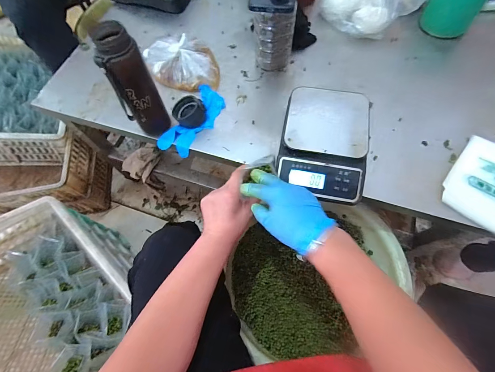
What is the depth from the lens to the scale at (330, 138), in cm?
47.5
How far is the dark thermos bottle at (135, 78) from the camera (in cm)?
45.1
